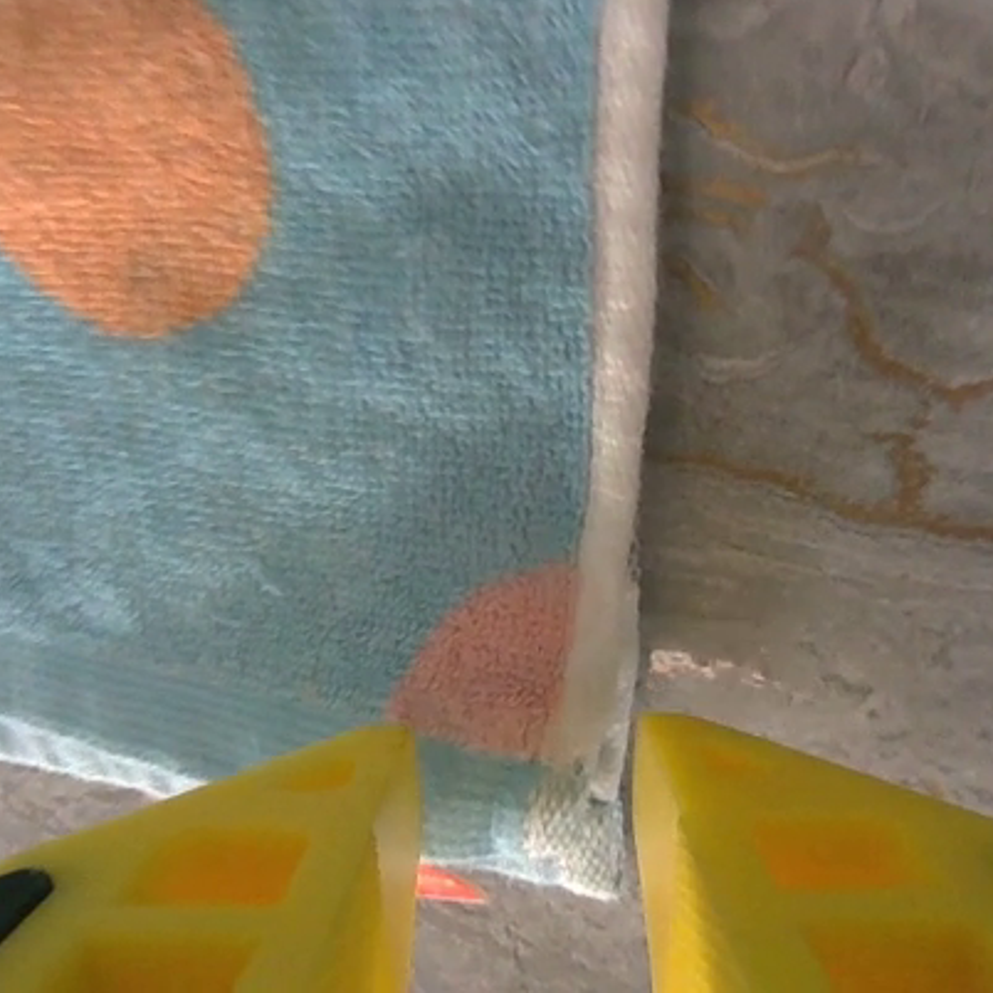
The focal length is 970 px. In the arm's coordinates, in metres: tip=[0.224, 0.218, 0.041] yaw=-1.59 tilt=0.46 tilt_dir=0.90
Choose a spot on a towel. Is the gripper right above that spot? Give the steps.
Towel: at (268, 426)
Going straight down, the gripper lands at: (586, 683)
Offset right in the picture ≈ -0.042 m
Offset up in the picture ≈ 0.028 m
Picture right, in the arm's axes = (cos(yaw), sin(yaw)) = (cos(-1.59), sin(-1.59)) = (-0.019, -1.000)
Picture up, in the arm's axes = (-sin(yaw), cos(yaw)) = (1.000, -0.019)
Move = offset right × picture right + offset up × picture up = -0.042 × (-0.019, -1.000) + 0.028 × (1.000, -0.019) = (0.029, 0.041) m
Goal = tip + move = (0.224, 0.218) + (0.029, 0.041) = (0.253, 0.259) m
Length of the move = √(0.029² + 0.041²) = 0.050 m
Lined up (within 0.02 m)? 0.050 ≥ 0.02, so no
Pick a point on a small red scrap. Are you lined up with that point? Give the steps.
Small red scrap: at (445, 885)
Going straight down, the gripper lands at: (586, 683)
Offset right in the picture ≈ -0.022 m
Offset up in the picture ≈ -0.036 m
Picture right, in the arm's axes = (cos(yaw), sin(yaw)) = (cos(-1.59), sin(-1.59)) = (-0.019, -1.000)
Picture up, in the arm's axes = (-sin(yaw), cos(yaw)) = (1.000, -0.019)
Move = offset right × picture right + offset up × picture up = -0.022 × (-0.019, -1.000) + (-0.036) × (1.000, -0.019) = (-0.036, 0.023) m
Goal = tip + move = (0.224, 0.218) + (-0.036, 0.023) = (0.188, 0.241) m
Length of the move = √((-0.036)² + 0.023²) = 0.043 m
Lined up (within 0.02 m)? 0.043 ≥ 0.02, so no
